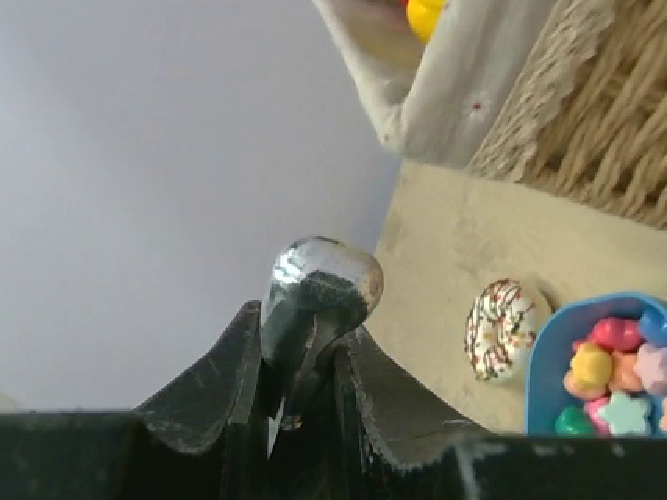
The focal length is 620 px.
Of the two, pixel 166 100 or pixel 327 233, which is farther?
pixel 327 233

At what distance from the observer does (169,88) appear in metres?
0.640

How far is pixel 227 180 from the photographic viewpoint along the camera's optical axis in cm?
67.9

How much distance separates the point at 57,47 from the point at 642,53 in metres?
0.575

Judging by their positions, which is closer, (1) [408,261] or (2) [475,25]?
(2) [475,25]

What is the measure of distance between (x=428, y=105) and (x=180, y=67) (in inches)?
19.76

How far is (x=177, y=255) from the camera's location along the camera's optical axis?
27.15 inches

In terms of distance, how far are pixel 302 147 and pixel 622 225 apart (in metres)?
0.401

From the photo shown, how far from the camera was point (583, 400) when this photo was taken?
12.98 inches

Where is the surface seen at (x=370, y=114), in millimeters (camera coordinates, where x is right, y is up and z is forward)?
(14, 51, 231)

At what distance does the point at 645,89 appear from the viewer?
0.207 m

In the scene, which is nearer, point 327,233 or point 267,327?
point 267,327

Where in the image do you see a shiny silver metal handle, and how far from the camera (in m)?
(322, 280), 0.081 m

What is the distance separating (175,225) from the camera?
680mm

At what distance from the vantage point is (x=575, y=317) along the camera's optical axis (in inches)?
12.65

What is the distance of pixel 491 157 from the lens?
0.693ft

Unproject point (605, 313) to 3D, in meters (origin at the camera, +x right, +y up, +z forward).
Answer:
(0.136, -0.032, 0.313)
